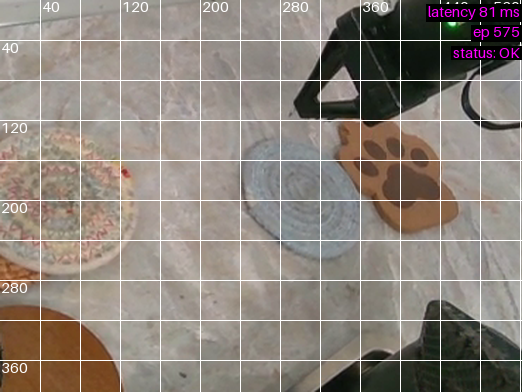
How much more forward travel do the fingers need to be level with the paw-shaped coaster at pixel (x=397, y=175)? Around 14 inches
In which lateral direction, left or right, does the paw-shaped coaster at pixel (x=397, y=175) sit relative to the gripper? Right
